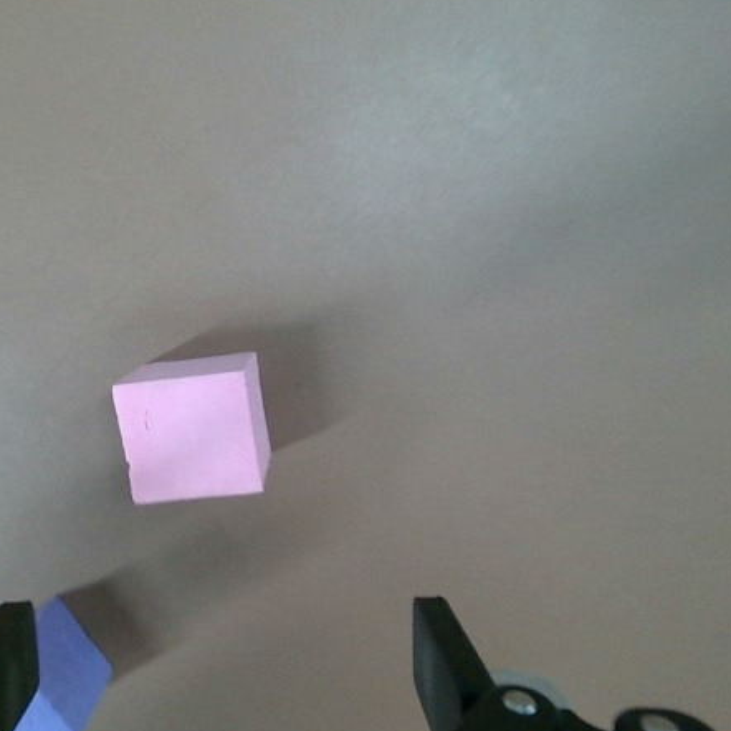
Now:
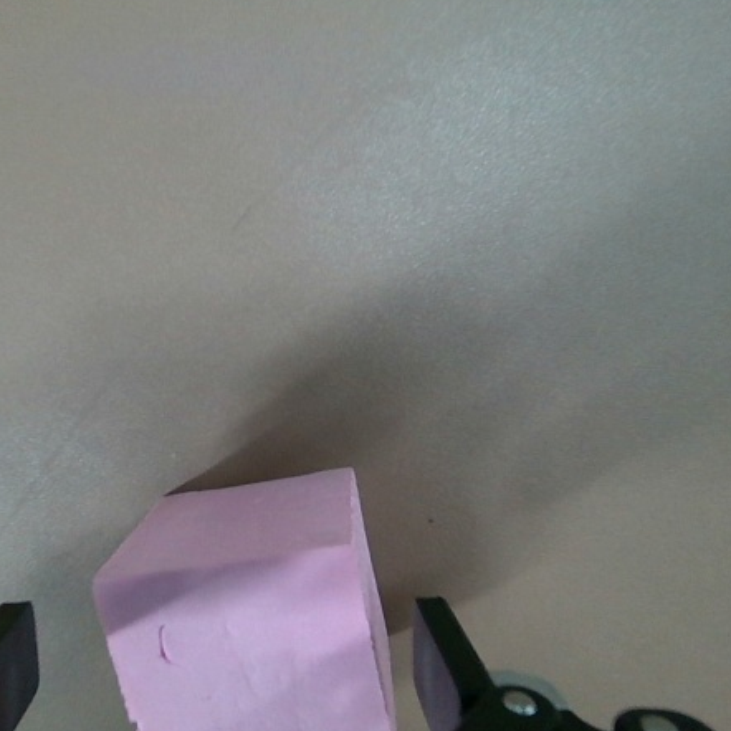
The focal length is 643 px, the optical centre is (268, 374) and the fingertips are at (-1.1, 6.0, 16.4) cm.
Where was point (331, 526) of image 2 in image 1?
[236, 365]
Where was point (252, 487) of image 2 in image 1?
[197, 359]
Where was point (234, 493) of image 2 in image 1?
[187, 364]
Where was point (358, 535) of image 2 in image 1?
[249, 370]
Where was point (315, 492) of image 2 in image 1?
[231, 362]
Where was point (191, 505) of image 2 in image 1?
[163, 366]
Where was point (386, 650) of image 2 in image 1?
[264, 433]
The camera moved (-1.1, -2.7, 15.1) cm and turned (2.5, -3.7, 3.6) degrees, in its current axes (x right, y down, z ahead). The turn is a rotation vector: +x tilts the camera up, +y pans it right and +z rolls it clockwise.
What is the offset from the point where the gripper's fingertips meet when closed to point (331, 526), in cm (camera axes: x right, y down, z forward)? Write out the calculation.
Match in image 1: (236, 365)
Lens distortion: small
Without the rotation = (236, 365) rotated by (-2.5, 3.7, -3.6) degrees = (278, 394)
Disparity in y = 394 - 526 = -132 px
Pixels from centre = 394 - 374 = 20 px
Depth = (focal length * move down - pixels from centre * move ahead) / disparity = (643 * (-2.7) - 20 * 15.1) / (-132) = (-1736.1 - 302) / (-132) = -2038.1 / (-132) = 15.4 cm
Right of the camera = (x - centre x) * depth / focal length = (331 - 268) * 15.4 / 643 = 1.5 cm
Down from the camera = (y - centre y) * depth / focal length = (526 - 374) * 15.4 / 643 = 3.6 cm
From the fingertips = (right, down, depth) - fingertips = (1.5, 3.6, 15.4) - (-1.1, 6.0, 16.4) = (2.6, -2.4, -1.0) cm
Is that point where the fingertips would close? no
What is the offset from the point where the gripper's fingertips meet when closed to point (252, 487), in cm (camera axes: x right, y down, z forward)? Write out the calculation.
Match in image 1: (197, 359)
Lens distortion: small
Without the rotation = (197, 359) rotated by (-2.5, 3.7, -3.6) degrees = (239, 390)
Disparity in y = 390 - 487 = -97 px
Pixels from centre = 390 - 374 = 16 px
Depth = (focal length * move down - pixels from centre * move ahead) / disparity = (643 * (-2.7) - 16 * 15.1) / (-97) = (-1736.1 - 241.6) / (-97) = -1977.7 / (-97) = 20.4 cm
Right of the camera = (x - centre x) * depth / focal length = (252 - 268) * 20.4 / 643 = -0.5 cm
Down from the camera = (y - centre y) * depth / focal length = (487 - 374) * 20.4 / 643 = 3.6 cm
From the fingertips = (right, down, depth) - fingertips = (-0.5, 3.6, 20.4) - (-1.1, 6.0, 16.4) = (0.6, -2.4, 4.0) cm
Is that point where the fingertips would close? no
